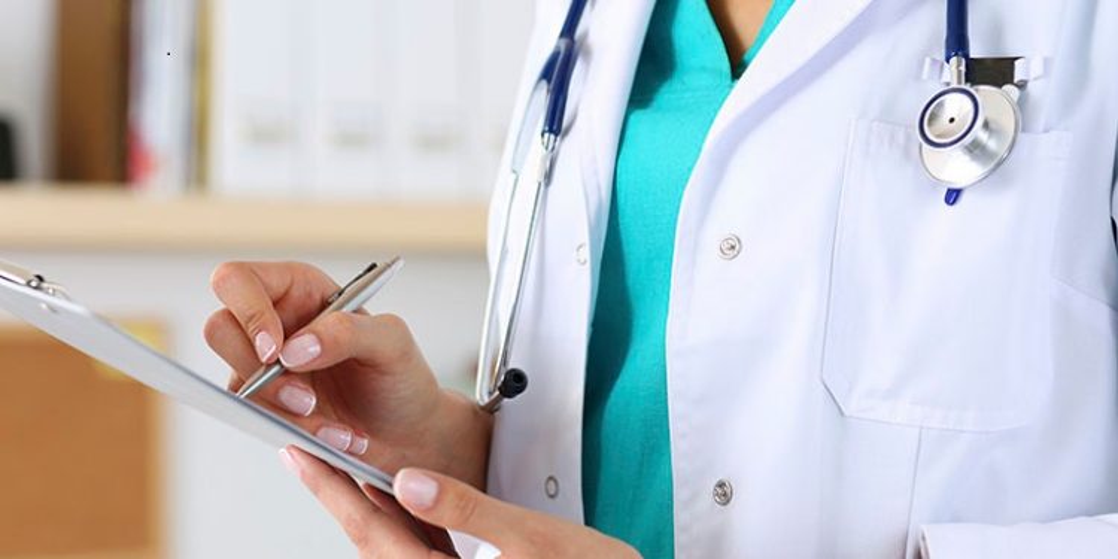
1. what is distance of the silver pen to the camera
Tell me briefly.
I'd estimate 1124 mm.
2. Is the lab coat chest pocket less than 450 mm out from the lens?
No.
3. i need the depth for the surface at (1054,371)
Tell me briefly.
Approximately 1054 mm.
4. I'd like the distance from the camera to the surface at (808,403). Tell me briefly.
That's 1077 mm.
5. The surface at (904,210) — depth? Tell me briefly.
1076 mm, roughly.
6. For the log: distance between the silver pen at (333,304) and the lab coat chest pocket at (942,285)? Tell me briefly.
Roughly 302 mm in a straight line.
